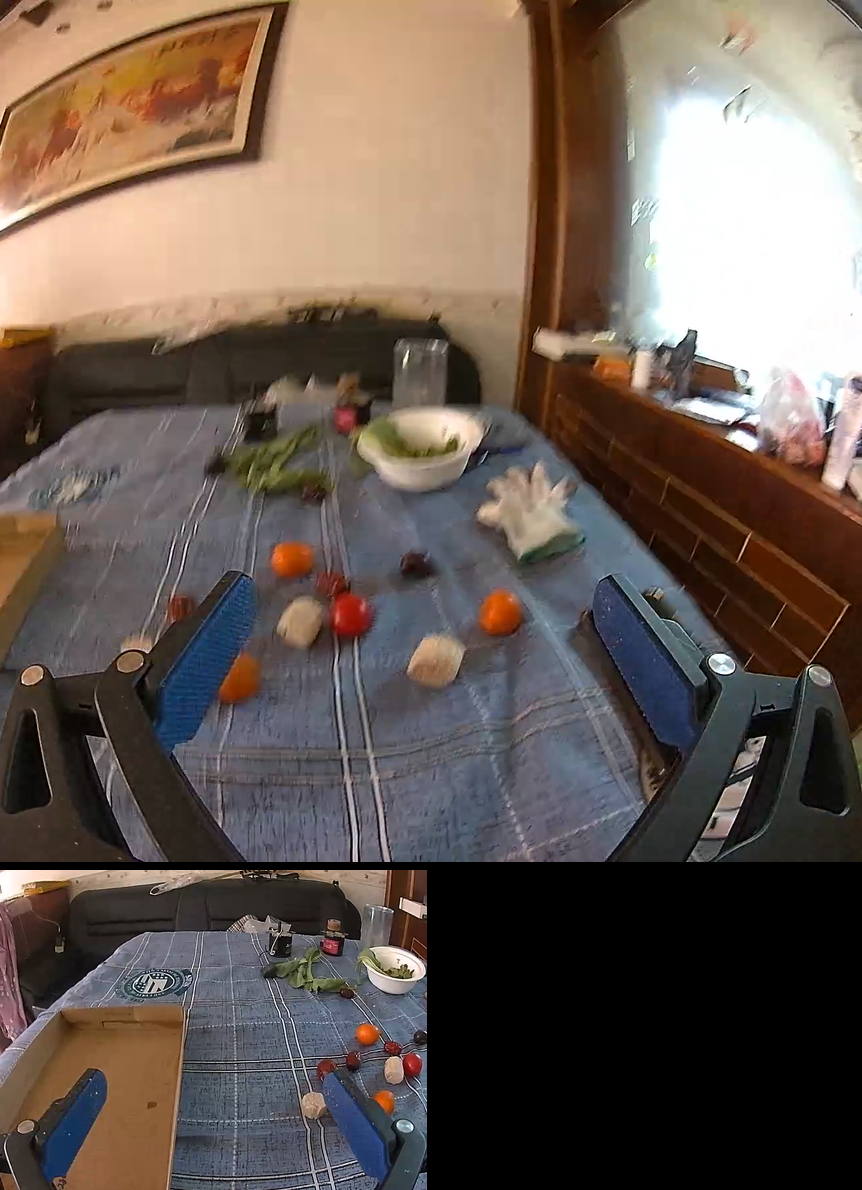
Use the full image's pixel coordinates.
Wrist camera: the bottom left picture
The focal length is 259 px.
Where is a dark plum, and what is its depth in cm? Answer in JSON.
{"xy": [421, 1036], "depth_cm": 30.2}
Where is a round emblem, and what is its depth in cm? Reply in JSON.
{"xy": [155, 983], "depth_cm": 49.9}
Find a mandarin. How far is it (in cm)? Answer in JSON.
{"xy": [366, 1034], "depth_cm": 31.3}
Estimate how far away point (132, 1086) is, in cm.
27.0
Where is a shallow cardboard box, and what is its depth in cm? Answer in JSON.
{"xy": [117, 1073], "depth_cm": 28.5}
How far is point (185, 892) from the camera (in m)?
1.38
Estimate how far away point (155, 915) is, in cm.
140.6
